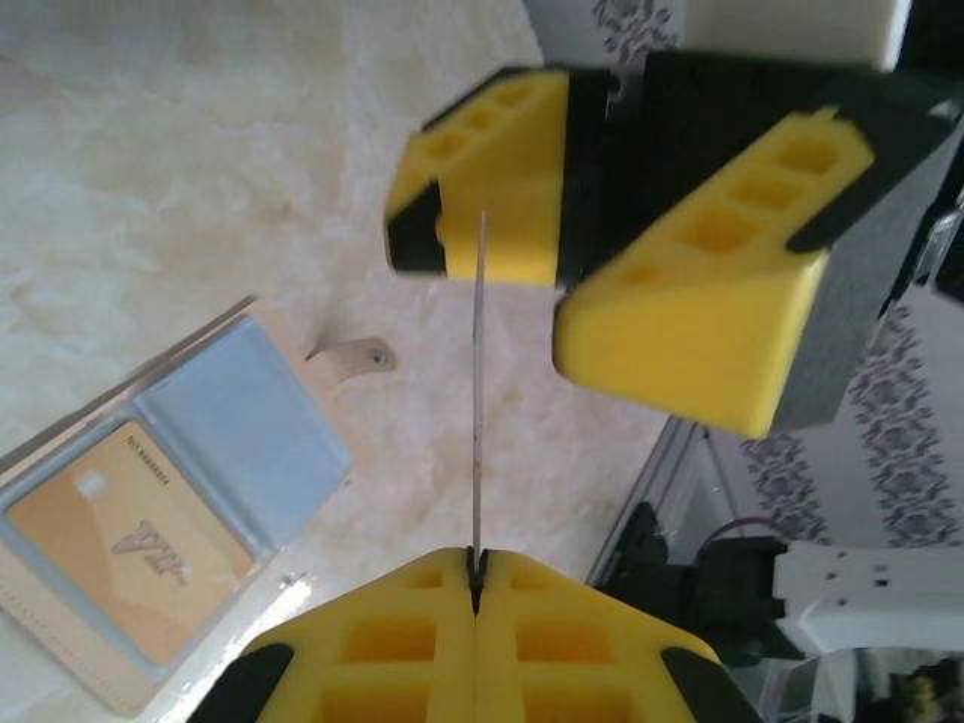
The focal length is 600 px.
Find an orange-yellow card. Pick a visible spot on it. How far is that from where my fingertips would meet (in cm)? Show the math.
Where the fingertips would meet: at (477, 582), depth ≈ 9.4 cm
Orange-yellow card: at (118, 518), depth ≈ 23.1 cm
Ahead = object depth − fingertip depth = 23.1 − 9.4 = 13.7 cm
Right of the fingertips ≈ -14.0 cm
Down from the fingertips ≈ 2.6 cm
Distance = √(ahead² + right² + down²) = √(13.7² + (-14.0)² + 2.6²) = 19.8 cm
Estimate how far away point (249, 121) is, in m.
0.315
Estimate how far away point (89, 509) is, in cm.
22.5
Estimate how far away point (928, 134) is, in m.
0.093
